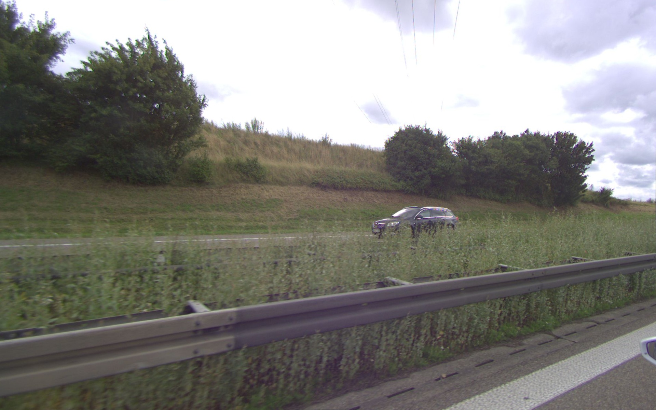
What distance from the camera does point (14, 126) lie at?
607 inches

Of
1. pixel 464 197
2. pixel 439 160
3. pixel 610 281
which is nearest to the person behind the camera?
pixel 610 281

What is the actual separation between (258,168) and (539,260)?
784 inches

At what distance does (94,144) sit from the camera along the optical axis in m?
16.9

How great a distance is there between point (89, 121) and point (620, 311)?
65.6 ft

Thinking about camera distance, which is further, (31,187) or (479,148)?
(479,148)

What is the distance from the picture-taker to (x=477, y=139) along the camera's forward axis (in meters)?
33.8

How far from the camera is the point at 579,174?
38447 millimetres

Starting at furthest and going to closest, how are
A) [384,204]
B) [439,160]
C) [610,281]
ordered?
[439,160], [384,204], [610,281]

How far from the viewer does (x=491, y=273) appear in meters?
4.26

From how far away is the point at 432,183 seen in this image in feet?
99.7

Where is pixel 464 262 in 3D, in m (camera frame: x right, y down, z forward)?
(1.74, 0.69, 4.36)

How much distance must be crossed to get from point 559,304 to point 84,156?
22242 millimetres

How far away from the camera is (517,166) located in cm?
3404

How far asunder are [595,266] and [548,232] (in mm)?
2039

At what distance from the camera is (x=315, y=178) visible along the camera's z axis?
24.7 meters

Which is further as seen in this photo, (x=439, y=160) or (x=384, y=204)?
(x=439, y=160)

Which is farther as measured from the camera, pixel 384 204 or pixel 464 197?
pixel 464 197

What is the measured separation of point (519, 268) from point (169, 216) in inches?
651

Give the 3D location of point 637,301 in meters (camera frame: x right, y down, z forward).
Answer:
(5.24, 1.54, 5.75)

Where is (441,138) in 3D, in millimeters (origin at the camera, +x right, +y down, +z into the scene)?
(10425, -6191, 31598)

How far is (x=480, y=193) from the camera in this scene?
34.3m

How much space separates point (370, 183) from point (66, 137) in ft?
64.0
